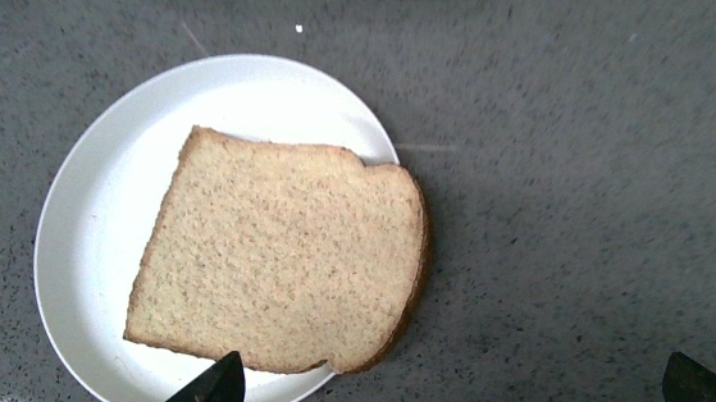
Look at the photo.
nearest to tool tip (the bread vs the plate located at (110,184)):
bread
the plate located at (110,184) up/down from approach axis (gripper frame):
down by 3.7 cm
